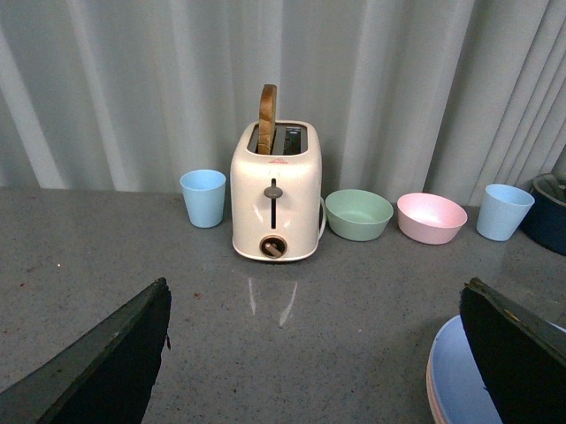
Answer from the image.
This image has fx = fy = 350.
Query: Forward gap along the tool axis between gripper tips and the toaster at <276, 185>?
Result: 13.4 in
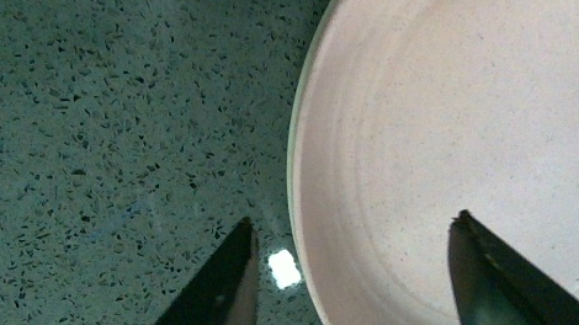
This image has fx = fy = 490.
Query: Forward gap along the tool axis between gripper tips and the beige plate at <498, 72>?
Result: 3.9 in
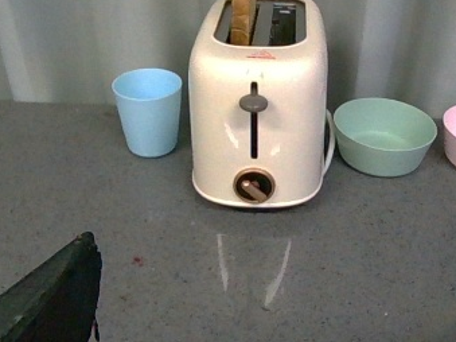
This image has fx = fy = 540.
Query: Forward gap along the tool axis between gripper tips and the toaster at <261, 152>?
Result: 13.5 in
